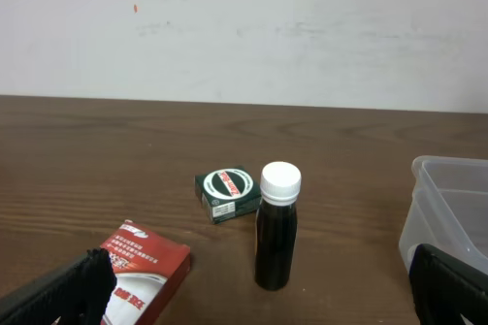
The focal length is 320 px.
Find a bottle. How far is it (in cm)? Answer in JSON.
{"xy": [281, 178], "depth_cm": 23.0}
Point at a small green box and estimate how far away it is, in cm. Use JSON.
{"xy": [227, 188], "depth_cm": 35.1}
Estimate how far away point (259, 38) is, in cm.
55.5
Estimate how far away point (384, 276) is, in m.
0.293
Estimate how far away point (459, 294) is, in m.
0.073
